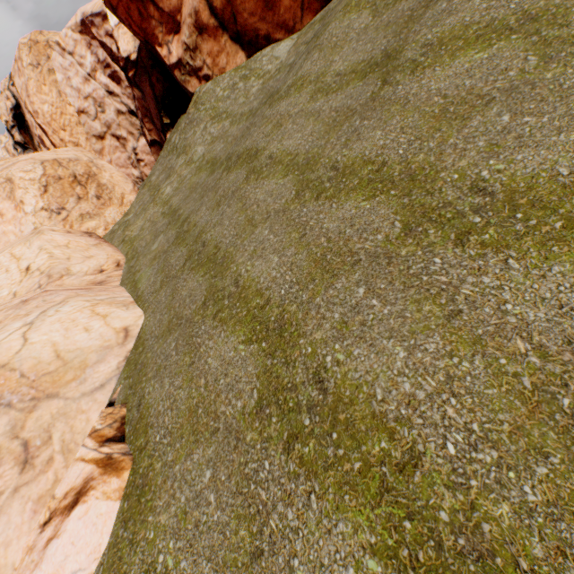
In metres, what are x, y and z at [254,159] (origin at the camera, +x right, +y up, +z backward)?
(-1.03, 4.03, -9.05)

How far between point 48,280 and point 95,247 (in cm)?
338

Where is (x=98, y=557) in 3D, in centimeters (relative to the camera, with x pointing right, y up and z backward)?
(-264, -378, -401)

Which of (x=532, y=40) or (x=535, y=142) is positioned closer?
(x=535, y=142)

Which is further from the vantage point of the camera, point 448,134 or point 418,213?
point 448,134

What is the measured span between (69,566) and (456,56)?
1024 centimetres

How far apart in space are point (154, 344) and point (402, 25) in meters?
9.97

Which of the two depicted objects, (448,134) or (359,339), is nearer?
(359,339)

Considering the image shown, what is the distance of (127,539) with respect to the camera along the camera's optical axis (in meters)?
3.84

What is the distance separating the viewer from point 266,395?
383 centimetres

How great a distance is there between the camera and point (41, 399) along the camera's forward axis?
280 inches

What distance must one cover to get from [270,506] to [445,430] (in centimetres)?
194

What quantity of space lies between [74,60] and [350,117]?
200ft

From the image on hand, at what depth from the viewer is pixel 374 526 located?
7.85 feet

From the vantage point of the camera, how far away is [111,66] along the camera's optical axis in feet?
138

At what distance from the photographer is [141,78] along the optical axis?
27688 millimetres

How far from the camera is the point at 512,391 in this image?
242 centimetres

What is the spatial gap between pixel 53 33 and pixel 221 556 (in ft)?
243

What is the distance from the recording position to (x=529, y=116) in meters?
3.72

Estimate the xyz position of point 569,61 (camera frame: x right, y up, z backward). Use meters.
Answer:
(3.74, 2.98, -3.79)

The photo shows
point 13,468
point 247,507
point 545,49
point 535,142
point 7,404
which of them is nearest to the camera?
point 247,507

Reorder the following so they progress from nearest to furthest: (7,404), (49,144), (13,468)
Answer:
1. (13,468)
2. (7,404)
3. (49,144)

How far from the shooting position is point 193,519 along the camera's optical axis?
11.4ft
